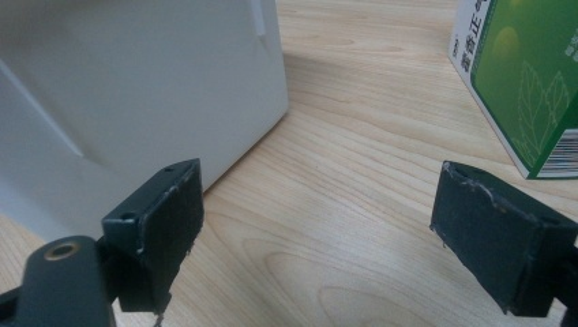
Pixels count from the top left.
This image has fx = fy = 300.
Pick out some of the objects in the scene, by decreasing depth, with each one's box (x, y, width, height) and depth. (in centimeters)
green box: [448, 0, 130, 178], 15.0 cm
white plastic container: [0, 0, 288, 240], 10.5 cm

